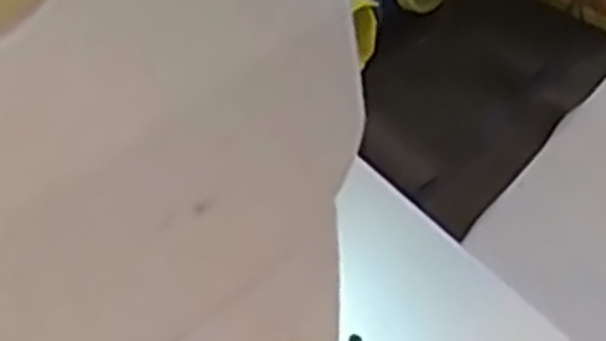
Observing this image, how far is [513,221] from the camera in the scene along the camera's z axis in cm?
42.3

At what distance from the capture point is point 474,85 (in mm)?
462

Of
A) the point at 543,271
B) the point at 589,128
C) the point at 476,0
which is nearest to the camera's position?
the point at 543,271

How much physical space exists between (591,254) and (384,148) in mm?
111

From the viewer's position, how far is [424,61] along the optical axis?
1.574 feet

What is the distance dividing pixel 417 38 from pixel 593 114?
0.099 metres

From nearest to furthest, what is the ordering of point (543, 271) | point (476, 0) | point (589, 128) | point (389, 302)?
1. point (389, 302)
2. point (543, 271)
3. point (589, 128)
4. point (476, 0)

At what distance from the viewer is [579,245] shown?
15.93 inches

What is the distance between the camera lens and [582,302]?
39.0 centimetres

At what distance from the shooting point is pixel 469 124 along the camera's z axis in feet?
1.480

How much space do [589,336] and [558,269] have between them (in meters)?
0.032

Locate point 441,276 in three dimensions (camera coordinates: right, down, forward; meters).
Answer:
(0.041, 0.032, 0.285)

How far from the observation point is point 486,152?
1.447 feet

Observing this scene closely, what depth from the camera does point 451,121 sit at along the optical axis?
45.5cm

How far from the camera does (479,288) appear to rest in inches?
11.03

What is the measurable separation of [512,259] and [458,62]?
0.112 m

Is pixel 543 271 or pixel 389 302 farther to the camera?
pixel 543 271

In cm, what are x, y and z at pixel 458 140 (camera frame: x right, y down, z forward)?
(7.4, -1.4, 44.9)

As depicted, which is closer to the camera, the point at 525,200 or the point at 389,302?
the point at 389,302

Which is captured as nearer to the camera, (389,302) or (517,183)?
(389,302)

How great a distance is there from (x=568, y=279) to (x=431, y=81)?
0.416 feet

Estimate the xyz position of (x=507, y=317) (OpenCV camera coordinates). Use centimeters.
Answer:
(5.9, 4.2, 27.2)
